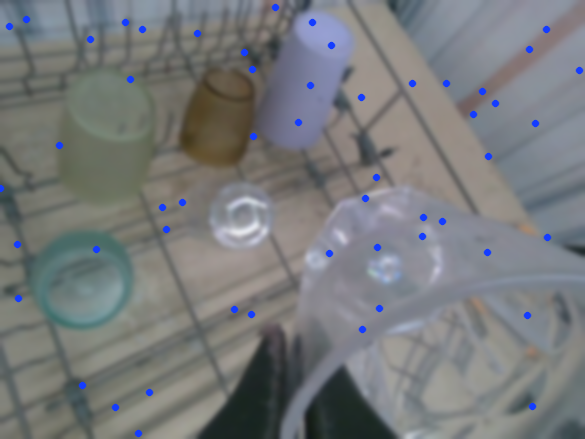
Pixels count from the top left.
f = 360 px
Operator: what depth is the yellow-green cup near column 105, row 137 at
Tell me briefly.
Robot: Maybe 257 mm.
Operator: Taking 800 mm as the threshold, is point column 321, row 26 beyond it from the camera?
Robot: No.
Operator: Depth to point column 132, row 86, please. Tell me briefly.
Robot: 266 mm.
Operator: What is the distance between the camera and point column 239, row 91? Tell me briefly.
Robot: About 332 mm.
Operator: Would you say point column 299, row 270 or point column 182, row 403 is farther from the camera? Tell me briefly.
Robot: I'd go with point column 299, row 270.
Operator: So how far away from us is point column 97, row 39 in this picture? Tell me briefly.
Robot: Looks like 457 mm.
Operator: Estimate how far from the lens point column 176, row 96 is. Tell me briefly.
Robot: About 455 mm.
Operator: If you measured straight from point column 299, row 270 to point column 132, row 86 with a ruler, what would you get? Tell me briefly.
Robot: About 263 mm apart.
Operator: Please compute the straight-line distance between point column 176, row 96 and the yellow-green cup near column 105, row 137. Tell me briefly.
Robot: About 220 mm apart.
